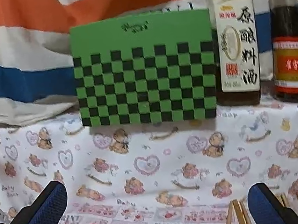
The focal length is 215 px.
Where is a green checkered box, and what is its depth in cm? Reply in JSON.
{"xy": [144, 73], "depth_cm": 24.6}
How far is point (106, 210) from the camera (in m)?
0.315
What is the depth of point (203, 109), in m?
0.251
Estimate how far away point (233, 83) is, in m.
0.289
